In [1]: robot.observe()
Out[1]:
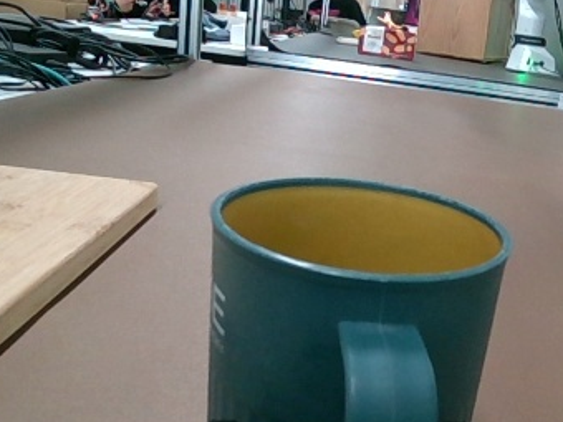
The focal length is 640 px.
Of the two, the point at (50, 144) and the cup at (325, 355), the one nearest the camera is the cup at (325, 355).
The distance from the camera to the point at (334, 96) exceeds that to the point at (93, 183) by 697 mm.
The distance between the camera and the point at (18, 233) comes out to 352 mm.
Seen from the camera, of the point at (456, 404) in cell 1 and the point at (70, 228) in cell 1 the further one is the point at (70, 228) in cell 1.
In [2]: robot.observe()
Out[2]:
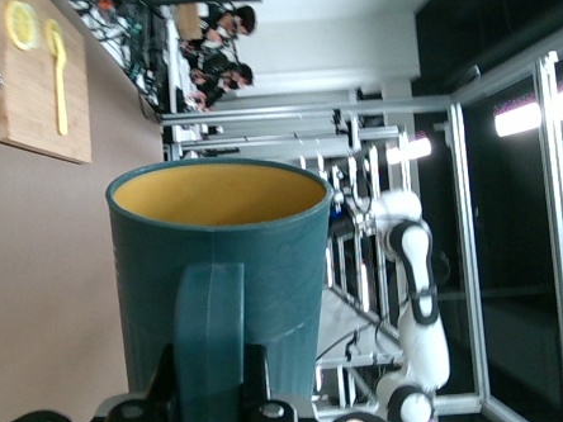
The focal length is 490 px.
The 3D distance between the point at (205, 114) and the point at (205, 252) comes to 1779 mm.
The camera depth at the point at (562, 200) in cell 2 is 1322 mm.
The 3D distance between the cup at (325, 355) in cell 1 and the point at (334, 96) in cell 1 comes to 1036 mm.
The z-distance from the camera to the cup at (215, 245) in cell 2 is 140 mm.
